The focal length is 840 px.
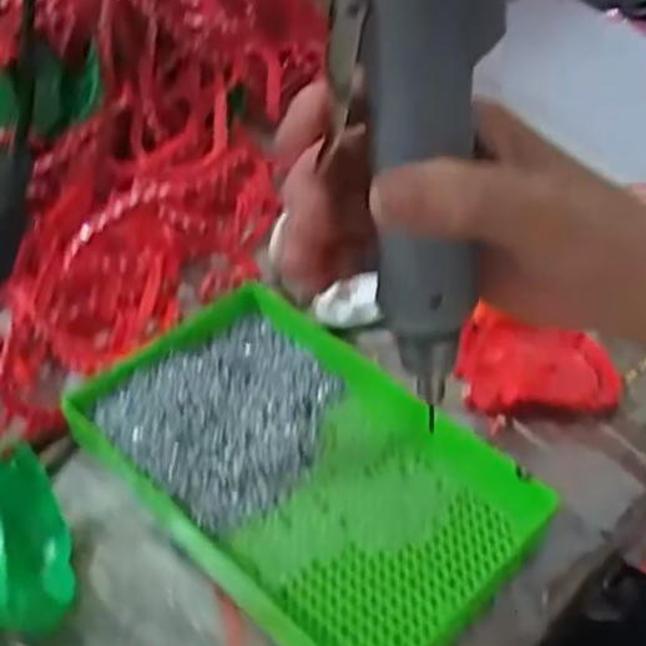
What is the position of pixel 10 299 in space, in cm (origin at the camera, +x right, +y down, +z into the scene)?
(-21.3, -1.6, 58.0)

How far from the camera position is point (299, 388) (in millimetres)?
521

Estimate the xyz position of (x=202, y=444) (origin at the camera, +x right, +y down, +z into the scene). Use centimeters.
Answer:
(-6.8, 6.8, 48.2)

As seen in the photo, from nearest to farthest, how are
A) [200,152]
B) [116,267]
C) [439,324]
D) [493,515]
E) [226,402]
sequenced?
[439,324], [493,515], [226,402], [116,267], [200,152]

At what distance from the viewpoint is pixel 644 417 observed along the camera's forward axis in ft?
1.709

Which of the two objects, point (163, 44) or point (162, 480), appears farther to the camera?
point (163, 44)

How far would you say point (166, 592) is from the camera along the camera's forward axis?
0.451 metres

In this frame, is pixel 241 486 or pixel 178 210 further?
pixel 178 210

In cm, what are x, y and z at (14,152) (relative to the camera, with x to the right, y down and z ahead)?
(-13.2, -7.3, 36.0)

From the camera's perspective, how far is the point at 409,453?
48.2 centimetres

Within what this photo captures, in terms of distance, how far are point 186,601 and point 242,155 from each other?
352 millimetres

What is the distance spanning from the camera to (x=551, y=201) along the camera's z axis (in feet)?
0.799

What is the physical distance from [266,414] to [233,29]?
0.395 m

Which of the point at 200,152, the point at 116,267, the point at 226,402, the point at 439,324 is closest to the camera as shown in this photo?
the point at 439,324

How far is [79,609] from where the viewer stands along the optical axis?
16.98 inches

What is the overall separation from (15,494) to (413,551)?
0.679 ft

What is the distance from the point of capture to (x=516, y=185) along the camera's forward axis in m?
0.239

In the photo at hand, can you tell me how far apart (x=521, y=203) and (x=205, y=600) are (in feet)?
0.946

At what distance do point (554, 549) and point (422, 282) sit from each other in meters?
0.249

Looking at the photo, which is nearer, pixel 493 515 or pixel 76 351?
pixel 493 515

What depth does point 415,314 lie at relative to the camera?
0.282m

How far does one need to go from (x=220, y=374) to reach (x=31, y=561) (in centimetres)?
14.9

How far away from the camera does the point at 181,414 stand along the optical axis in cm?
49.4
